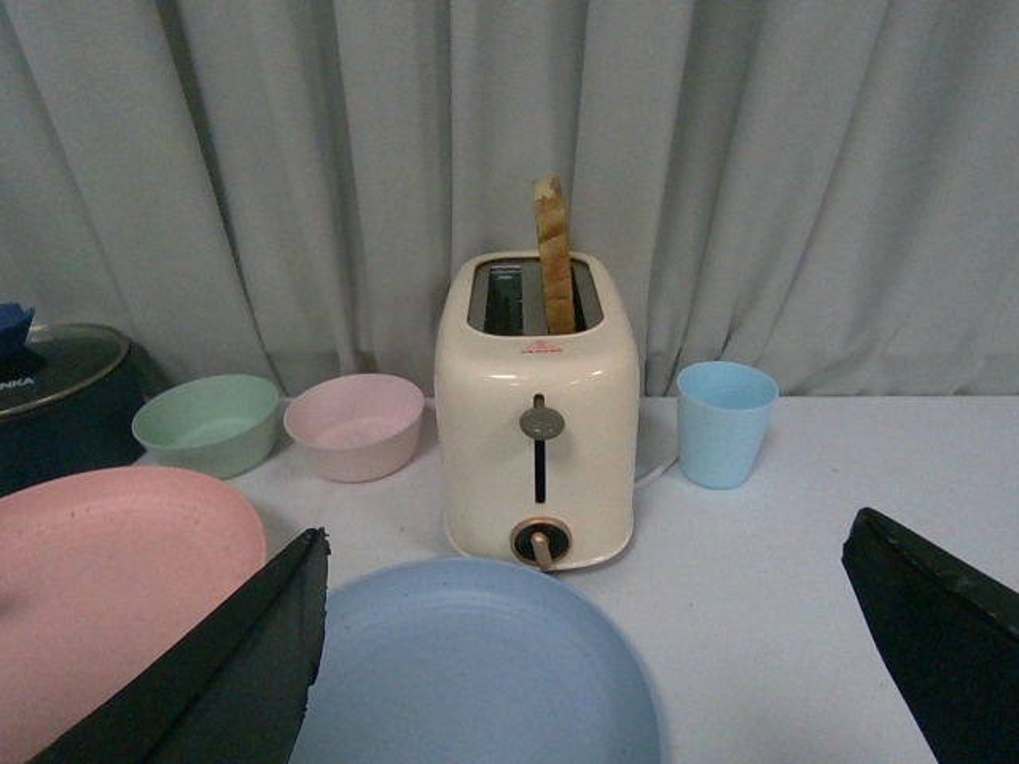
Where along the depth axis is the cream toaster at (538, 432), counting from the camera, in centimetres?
34.1 cm
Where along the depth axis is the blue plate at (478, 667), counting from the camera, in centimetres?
36.6 cm
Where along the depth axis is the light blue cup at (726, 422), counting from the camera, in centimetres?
46.4 cm
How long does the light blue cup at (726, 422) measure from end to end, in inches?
4.0 in
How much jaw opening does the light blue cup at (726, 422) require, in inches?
2.6 in
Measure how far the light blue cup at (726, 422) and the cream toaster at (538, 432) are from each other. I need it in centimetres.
18.8 cm
